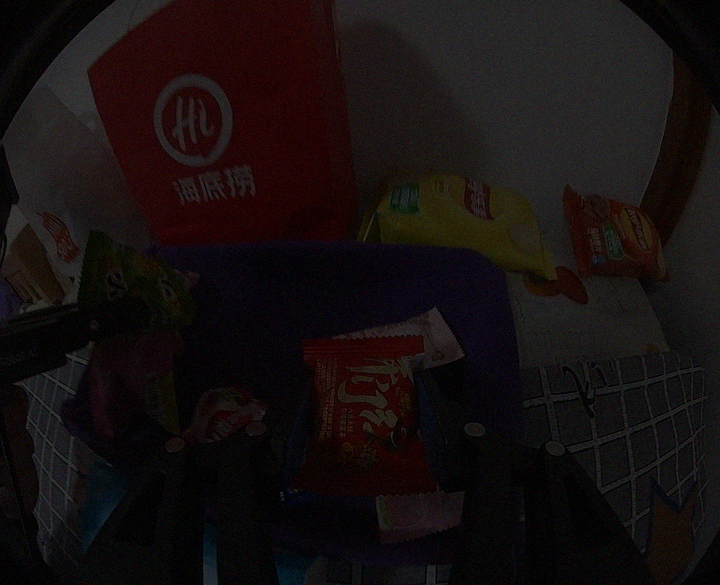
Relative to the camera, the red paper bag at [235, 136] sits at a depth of 16.3 cm.
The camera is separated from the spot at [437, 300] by 20.3 cm.
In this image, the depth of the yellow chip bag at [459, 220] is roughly 22.8 cm.
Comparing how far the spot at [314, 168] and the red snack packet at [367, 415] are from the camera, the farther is the spot at [314, 168].
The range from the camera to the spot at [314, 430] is 9.4 cm.
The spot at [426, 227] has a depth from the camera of 22.4 cm.
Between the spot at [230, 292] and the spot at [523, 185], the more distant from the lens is the spot at [523, 185].
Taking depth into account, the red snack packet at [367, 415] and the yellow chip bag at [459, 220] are 19.4 cm apart.
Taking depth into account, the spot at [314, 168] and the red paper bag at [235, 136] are 6.9 cm apart.
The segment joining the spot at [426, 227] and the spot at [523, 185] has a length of 18.4 cm.
